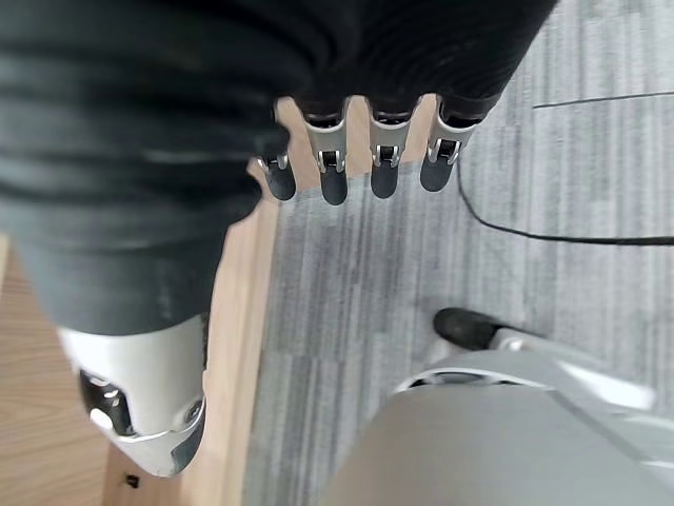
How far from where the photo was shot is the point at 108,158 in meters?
0.044

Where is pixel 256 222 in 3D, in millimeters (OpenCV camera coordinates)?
(-142, -103, 735)

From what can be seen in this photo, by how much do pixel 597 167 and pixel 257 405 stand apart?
0.785 metres

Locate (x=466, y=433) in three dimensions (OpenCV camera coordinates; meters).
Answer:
(0.041, 0.046, 0.095)

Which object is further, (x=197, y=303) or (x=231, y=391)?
(x=231, y=391)

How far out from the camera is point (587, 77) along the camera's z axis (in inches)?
22.68

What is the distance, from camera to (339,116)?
0.122m

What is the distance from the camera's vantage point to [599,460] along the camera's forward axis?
8.1 cm

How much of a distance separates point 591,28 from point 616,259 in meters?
0.416

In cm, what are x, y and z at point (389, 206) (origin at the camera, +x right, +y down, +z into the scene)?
(14.1, -13.1, 69.1)

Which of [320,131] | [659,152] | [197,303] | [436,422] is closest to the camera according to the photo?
[197,303]

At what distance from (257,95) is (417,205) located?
65.4cm

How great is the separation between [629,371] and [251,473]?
71.2 cm

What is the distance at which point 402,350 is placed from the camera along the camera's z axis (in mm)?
636

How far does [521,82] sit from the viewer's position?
2.031ft

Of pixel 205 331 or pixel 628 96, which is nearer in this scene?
pixel 205 331

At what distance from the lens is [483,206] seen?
0.615 metres

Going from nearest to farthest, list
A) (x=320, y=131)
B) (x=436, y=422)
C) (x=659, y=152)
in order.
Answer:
(x=436, y=422) → (x=320, y=131) → (x=659, y=152)

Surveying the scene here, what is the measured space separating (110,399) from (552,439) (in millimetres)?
110

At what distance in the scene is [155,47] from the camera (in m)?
0.039

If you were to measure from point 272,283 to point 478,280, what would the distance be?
1.433 feet

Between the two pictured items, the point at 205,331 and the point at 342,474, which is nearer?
the point at 205,331

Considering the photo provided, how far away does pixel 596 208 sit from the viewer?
21.40 inches
